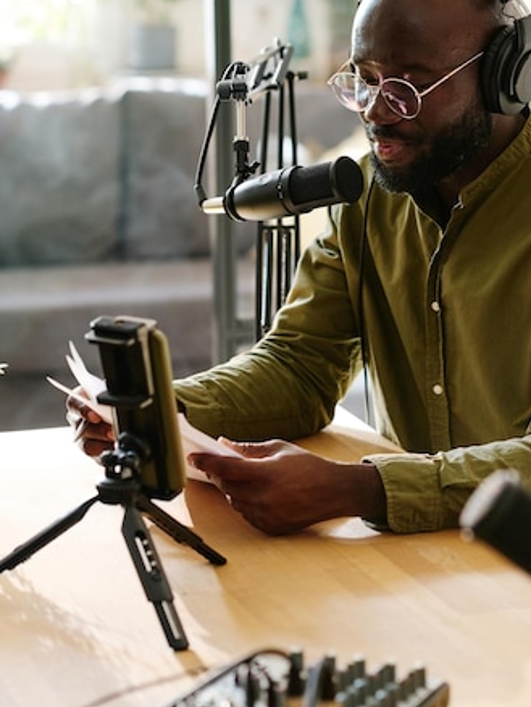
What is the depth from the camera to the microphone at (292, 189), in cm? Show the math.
Edge pixels: (202, 210), (363, 176)
Physical size parallel to the image plane ≈ 16.5 cm
Size in pixels = √((363 - 202)² + (210 - 176)²) = 165 px
Focal length ≈ 1420 px
Depth = focal length × physical size / size in pixels = 1420 × 16.5 / 165 = 142.0 cm
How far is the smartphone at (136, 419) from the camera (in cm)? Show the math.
Edge pixels: (122, 315), (153, 498)
Physical size parallel to the image plane ≈ 16.3 cm
Size in pixels = √((153 - 122)² + (498 - 315)²) = 186 px
Depth = focal length × physical size / size in pixels = 1420 × 16.3 / 186 = 124.4 cm
